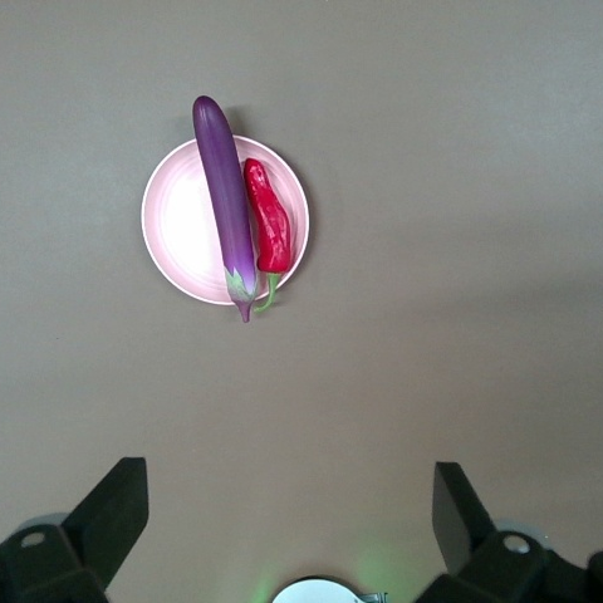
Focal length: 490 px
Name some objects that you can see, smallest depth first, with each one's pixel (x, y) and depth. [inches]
1. purple eggplant: [216, 146]; 20.4 in
2. red chili pepper: [274, 255]; 22.1 in
3. pink plate: [179, 228]; 23.3 in

